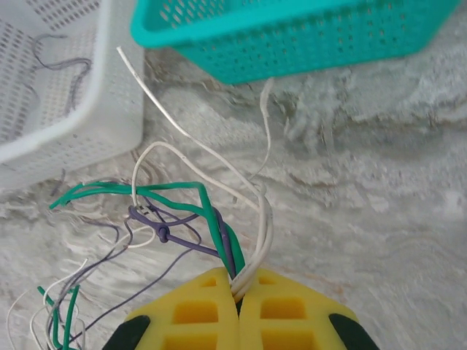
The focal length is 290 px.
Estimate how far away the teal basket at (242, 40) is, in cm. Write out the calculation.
Real size ≈ 22.9 cm
Edge pixels: (136, 41), (428, 41)
Apparent size = 428 - 136 = 292 px
Distance from the camera = focal length · real size / apparent size = 290 · 22.9 / 292 = 22.7 cm
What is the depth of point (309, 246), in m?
0.219
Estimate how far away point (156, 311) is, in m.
0.066
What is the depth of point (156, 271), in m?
0.259
